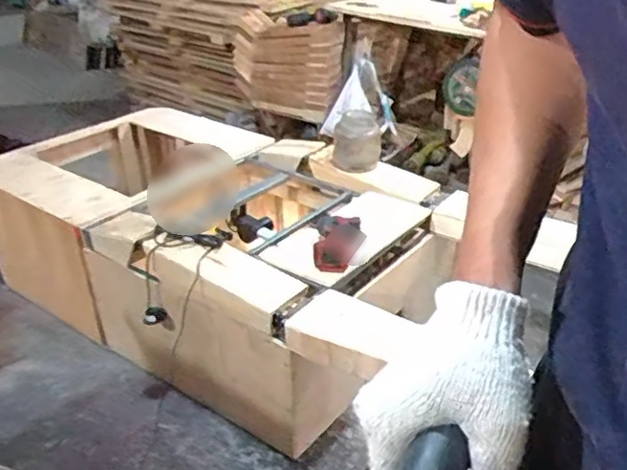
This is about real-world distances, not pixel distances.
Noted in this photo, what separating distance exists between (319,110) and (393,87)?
0.988ft

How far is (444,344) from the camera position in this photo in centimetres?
32.7

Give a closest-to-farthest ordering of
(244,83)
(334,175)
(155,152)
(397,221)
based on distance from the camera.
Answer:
(397,221) → (334,175) → (155,152) → (244,83)

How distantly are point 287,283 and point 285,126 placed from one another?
50.70 inches

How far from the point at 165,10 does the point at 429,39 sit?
986mm

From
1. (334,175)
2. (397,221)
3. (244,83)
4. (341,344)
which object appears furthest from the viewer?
(244,83)

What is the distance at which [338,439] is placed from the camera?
144.9 cm

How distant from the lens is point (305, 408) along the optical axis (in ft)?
4.454

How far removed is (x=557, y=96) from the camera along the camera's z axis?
0.392 m

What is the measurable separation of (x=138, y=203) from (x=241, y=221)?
280 millimetres

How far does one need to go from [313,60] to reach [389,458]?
200.4cm

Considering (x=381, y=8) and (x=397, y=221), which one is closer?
(x=397, y=221)

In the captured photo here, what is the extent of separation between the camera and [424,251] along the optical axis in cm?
162.3

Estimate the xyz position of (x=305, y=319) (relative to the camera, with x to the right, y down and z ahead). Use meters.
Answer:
(-0.015, 0.176, 1.242)

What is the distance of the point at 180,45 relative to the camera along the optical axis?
2591mm

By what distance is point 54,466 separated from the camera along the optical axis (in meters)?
1.402

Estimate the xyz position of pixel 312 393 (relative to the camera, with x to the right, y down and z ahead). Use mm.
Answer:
(-2, 364, 1369)

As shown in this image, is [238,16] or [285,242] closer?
[285,242]

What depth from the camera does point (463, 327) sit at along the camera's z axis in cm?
32.8

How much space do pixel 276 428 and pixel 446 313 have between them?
1155 millimetres

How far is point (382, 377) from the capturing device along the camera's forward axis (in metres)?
0.347

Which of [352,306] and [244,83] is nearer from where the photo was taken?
[352,306]

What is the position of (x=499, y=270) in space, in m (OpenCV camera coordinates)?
(0.108, 0.021, 0.345)
